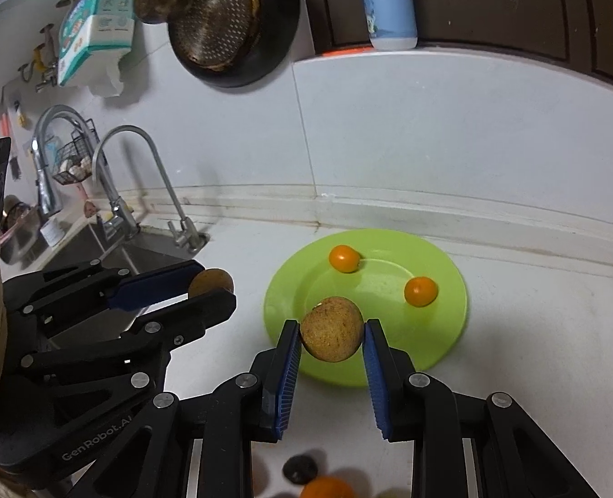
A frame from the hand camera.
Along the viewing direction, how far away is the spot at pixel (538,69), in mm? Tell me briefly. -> Depth: 171 mm.
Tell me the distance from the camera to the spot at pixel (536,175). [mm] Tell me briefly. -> Close to 246 mm.
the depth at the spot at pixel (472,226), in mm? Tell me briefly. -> Its depth is about 320 mm.
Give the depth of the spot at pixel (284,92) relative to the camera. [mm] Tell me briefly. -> Looks like 331 mm.
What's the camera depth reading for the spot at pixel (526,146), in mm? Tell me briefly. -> Roughly 234 mm from the viewpoint.
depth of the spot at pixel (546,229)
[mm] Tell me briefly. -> The spot at pixel (546,229) sits about 264 mm away.
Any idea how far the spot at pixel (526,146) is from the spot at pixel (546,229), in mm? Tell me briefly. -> Roughly 116 mm.
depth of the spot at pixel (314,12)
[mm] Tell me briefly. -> 289 mm, roughly.
